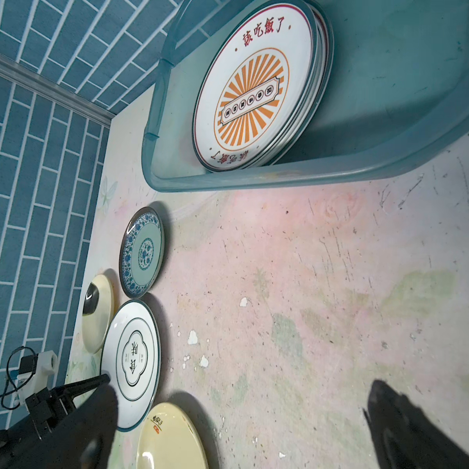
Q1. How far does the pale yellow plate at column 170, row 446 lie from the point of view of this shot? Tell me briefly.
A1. 345mm from the camera.

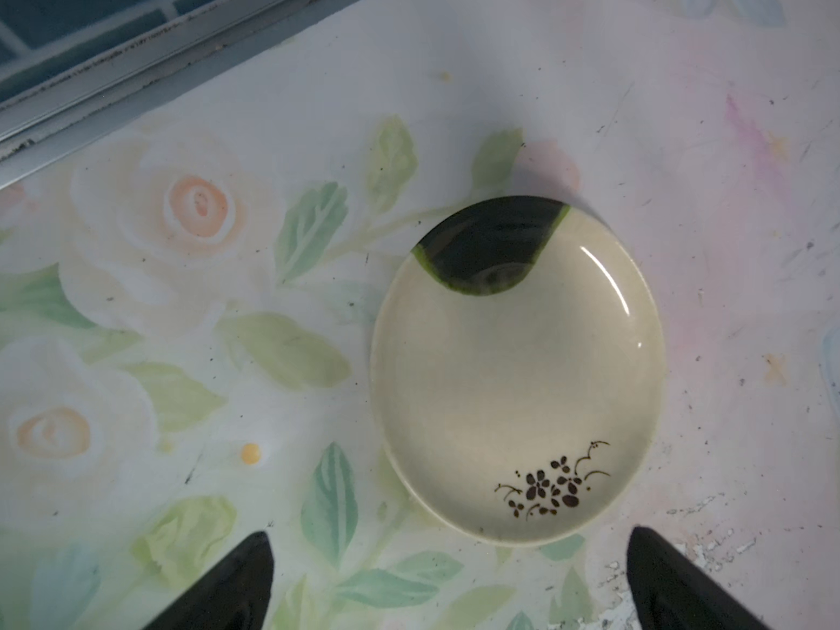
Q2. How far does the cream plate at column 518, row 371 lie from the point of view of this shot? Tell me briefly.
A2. 184mm from the camera.

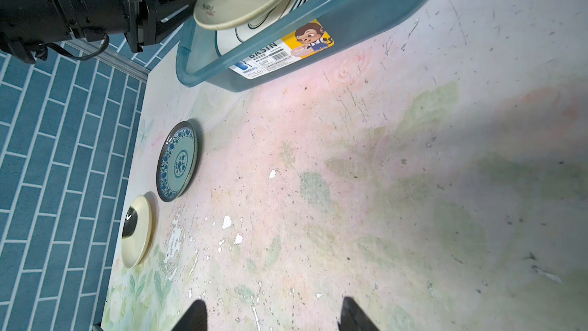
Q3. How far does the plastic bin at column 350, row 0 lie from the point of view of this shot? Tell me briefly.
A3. 169mm from the camera.

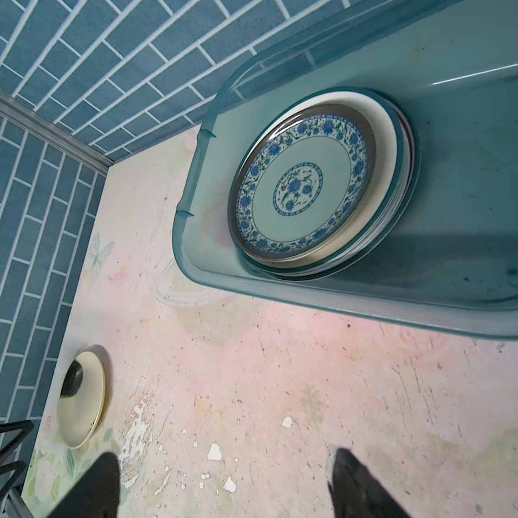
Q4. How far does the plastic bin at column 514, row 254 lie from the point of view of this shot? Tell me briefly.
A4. 227mm from the camera.

